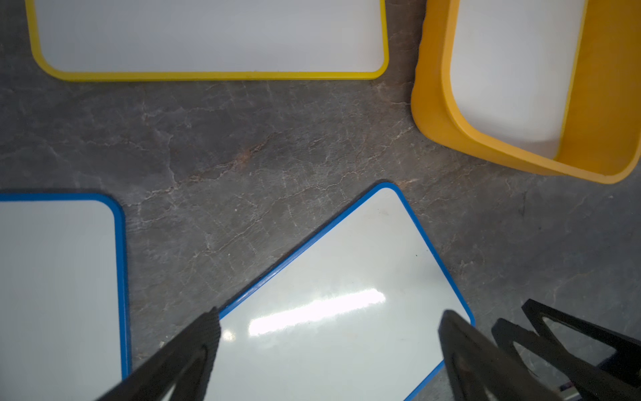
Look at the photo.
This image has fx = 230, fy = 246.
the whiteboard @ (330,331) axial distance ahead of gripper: 89 mm
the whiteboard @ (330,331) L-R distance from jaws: 8 mm right
